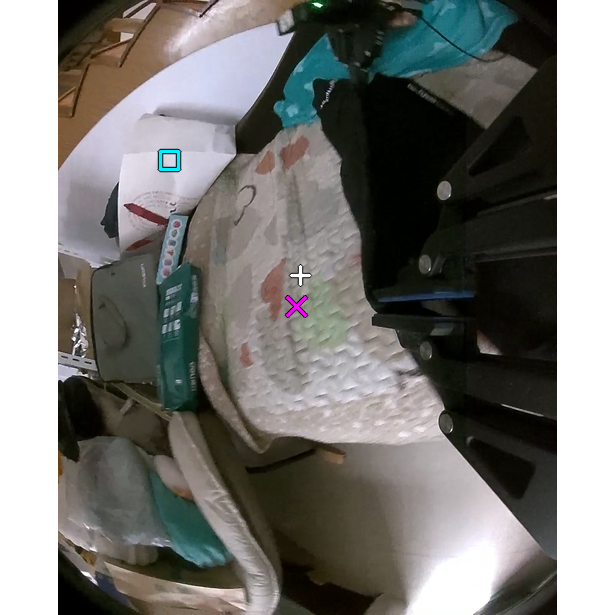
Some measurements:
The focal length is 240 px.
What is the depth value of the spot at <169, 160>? Roughly 0.452 m.
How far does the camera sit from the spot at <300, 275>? Roughly 0.352 m.
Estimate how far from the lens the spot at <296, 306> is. Roughly 0.340 m.
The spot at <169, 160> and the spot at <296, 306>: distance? roughly 0.550 m
